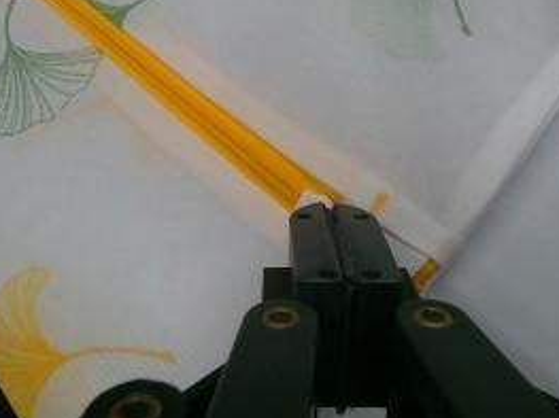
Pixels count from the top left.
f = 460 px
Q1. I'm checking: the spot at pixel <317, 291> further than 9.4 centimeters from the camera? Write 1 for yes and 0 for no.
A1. 0

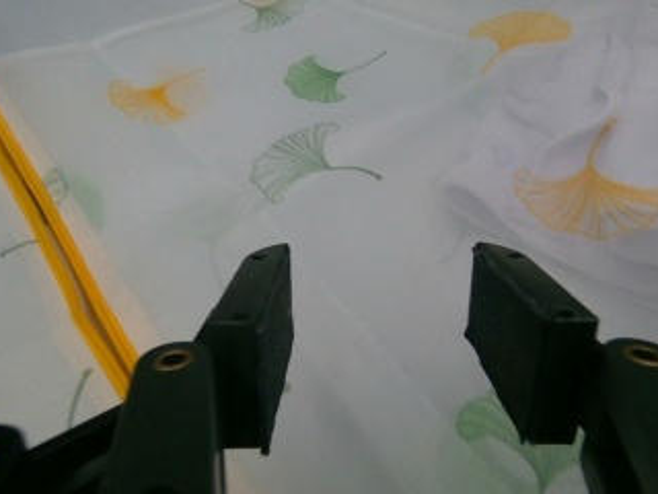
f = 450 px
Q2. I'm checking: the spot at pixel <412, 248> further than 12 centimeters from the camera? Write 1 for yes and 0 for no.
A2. 1

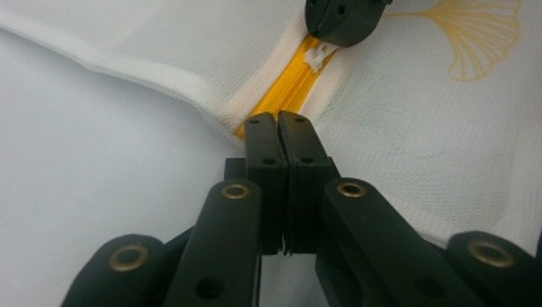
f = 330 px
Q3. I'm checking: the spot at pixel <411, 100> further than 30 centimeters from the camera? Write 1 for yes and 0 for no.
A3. 0

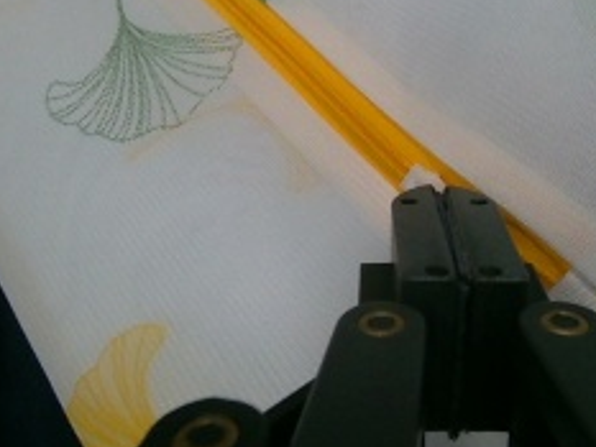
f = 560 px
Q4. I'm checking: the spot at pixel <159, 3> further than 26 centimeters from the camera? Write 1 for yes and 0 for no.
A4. 0

